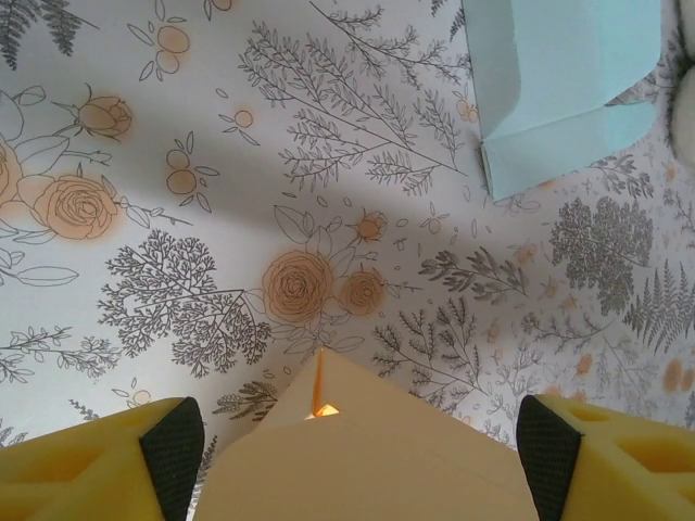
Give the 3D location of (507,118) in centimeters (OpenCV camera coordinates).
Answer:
(10.7, -9.7, 28.8)

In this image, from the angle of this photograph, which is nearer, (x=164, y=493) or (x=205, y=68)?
(x=164, y=493)

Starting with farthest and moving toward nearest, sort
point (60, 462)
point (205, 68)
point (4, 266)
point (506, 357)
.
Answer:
point (506, 357) → point (205, 68) → point (4, 266) → point (60, 462)

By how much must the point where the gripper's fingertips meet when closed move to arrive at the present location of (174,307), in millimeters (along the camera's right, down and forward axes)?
(-85, -12, 105)

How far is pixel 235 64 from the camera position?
0.647 feet

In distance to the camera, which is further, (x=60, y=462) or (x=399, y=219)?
(x=399, y=219)

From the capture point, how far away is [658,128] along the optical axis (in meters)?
0.39

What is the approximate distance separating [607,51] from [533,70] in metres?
0.08

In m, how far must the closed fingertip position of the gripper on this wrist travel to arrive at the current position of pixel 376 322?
0.16

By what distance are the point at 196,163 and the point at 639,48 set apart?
331mm

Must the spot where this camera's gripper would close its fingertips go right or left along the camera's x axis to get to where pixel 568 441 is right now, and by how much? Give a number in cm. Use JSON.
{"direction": "right", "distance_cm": 3.6}

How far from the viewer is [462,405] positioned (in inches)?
11.96

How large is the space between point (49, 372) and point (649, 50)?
42.5 cm

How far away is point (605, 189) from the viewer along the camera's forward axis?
356mm

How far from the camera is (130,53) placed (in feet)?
0.58

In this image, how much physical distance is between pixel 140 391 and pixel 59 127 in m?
0.12

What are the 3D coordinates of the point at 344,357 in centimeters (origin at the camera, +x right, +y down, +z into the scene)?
(-0.4, 5.6, 24.6)

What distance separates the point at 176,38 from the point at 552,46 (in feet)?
0.84

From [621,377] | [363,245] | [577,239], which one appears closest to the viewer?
[363,245]

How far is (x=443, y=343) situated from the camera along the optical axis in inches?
11.28

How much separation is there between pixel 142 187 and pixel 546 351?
317 mm

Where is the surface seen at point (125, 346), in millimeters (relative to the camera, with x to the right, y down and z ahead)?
(-102, 39, 190)

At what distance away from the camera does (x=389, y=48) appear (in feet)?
0.78

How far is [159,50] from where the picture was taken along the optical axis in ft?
0.59

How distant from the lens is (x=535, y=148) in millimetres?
301

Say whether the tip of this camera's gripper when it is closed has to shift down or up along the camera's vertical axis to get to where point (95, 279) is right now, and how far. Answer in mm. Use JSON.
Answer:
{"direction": "up", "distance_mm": 26}

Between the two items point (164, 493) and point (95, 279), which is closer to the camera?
point (164, 493)
